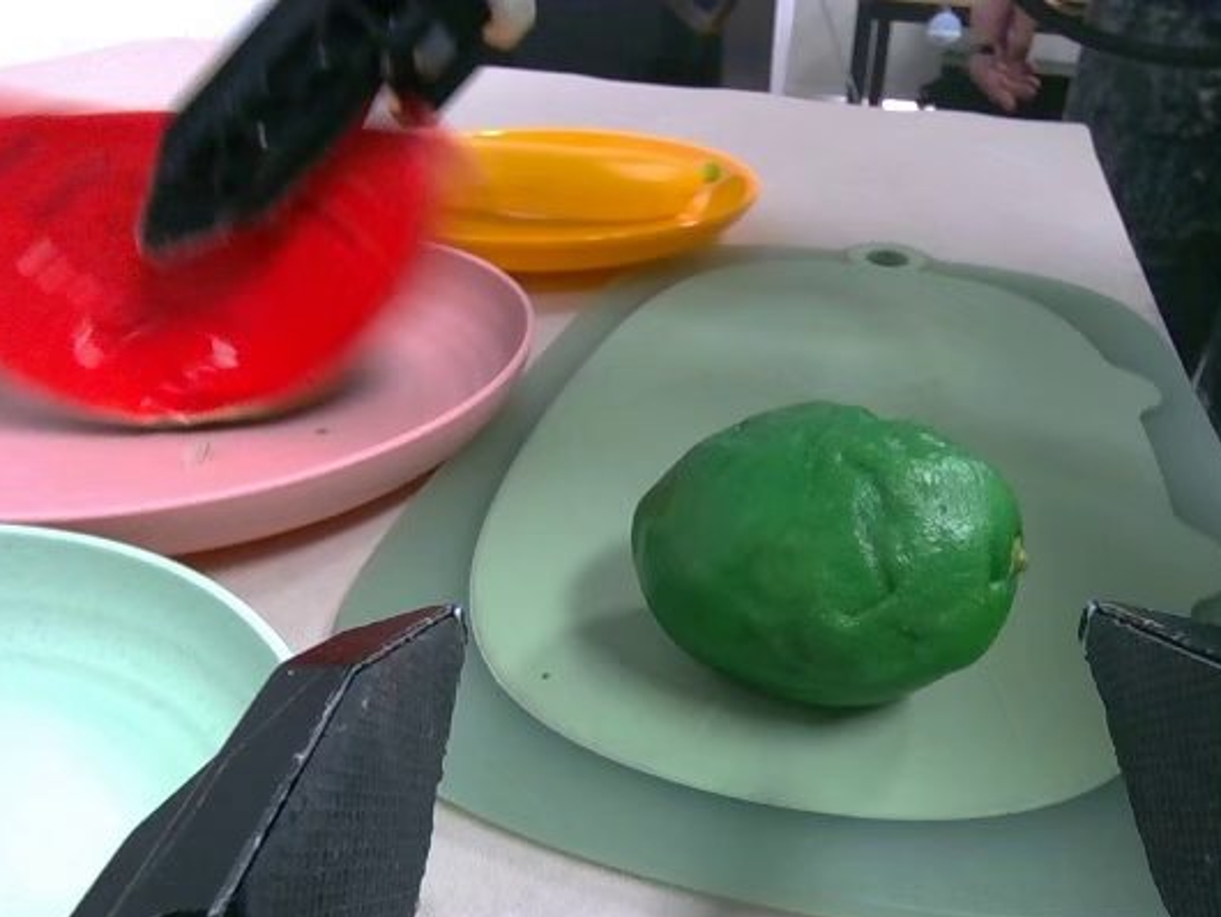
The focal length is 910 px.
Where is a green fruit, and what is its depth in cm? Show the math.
Location: (828, 554)
Edges: (667, 475), (998, 633)
Span in the image = √((998 − 667)² + (633 − 475)²) = 367 px
True span ≈ 6.3 cm
Depth = focal length × true span ÷ span in the image = 910 × 6.3 ÷ 367 = 15.6 cm
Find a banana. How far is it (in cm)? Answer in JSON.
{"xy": [708, 171], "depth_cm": 42.9}
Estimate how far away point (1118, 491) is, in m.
0.244
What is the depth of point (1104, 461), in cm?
25.8
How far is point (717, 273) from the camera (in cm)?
37.2
